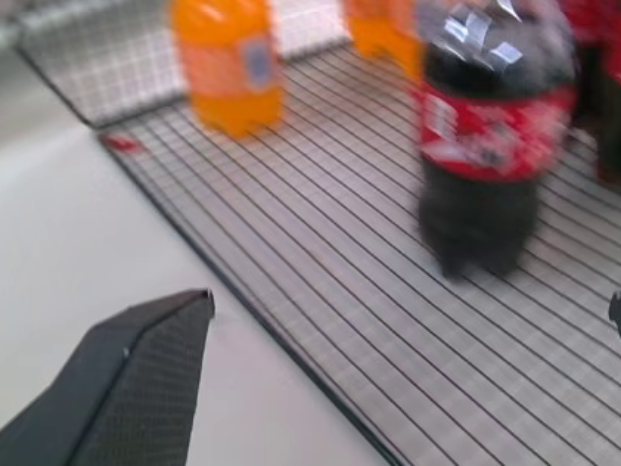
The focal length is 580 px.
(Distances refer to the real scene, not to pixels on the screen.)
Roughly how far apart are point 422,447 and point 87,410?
18.5 centimetres

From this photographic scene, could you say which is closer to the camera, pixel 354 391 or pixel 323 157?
pixel 354 391

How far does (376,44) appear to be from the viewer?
0.445 m

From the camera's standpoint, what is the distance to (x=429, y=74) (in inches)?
9.02

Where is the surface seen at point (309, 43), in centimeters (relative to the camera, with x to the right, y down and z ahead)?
(0.0, -15.6, 49.3)

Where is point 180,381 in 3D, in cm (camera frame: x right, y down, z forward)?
(-1.9, 2.2, 8.7)

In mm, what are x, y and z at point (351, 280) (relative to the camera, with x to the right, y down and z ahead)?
(21, 25, 296)

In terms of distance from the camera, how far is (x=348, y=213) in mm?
338

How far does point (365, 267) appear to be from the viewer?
0.303 metres

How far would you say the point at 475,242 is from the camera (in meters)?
0.260

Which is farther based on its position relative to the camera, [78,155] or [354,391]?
[78,155]

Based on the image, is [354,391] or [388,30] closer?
[354,391]

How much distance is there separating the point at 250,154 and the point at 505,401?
0.236 metres

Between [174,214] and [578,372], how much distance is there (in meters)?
0.236

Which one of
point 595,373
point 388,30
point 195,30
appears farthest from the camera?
point 388,30

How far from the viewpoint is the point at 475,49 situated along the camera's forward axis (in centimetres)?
21.8

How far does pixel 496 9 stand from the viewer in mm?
215

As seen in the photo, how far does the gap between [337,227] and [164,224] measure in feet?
0.330

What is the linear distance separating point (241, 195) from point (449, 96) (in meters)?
0.169

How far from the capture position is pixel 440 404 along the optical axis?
0.776 feet

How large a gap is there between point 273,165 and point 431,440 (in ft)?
0.703

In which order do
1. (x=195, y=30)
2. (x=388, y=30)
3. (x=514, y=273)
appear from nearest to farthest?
(x=514, y=273), (x=195, y=30), (x=388, y=30)

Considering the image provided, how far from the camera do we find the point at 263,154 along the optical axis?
1.296 feet
